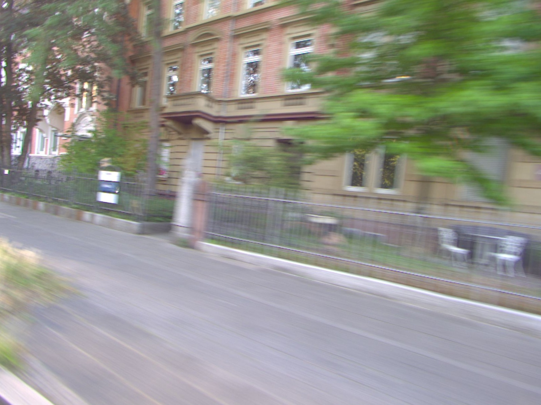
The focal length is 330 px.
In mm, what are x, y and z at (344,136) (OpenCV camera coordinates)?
(1203, -1047, 5589)

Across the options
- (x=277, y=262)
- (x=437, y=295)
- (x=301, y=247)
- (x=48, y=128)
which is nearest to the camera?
(x=437, y=295)

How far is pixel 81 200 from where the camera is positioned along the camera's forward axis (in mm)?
10110

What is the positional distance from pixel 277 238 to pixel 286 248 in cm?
38

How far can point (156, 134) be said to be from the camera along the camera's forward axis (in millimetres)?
11297

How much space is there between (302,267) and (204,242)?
7.58 ft

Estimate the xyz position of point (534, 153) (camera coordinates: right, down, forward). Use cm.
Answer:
(514, -92, 677)

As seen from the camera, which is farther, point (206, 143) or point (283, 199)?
point (206, 143)

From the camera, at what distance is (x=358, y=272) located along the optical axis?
5396 mm

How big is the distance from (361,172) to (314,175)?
4.45 meters

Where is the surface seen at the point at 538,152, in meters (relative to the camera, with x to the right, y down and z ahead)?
(5.19, -0.94, 6.73)

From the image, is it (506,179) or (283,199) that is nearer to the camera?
(283,199)

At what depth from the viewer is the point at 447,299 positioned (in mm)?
4521

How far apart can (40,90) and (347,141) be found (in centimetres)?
813

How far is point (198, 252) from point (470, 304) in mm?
4777

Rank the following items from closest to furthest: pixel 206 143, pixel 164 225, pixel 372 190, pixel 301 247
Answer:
pixel 301 247 → pixel 164 225 → pixel 372 190 → pixel 206 143

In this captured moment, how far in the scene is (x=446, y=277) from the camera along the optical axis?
568 cm

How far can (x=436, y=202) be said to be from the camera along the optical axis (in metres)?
9.91

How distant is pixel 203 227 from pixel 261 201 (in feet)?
4.44

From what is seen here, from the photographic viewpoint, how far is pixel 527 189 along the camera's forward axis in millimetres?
8985

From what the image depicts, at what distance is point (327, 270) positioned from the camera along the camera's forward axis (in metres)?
5.46

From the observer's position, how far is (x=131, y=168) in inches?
474

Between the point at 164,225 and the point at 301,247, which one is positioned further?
the point at 164,225
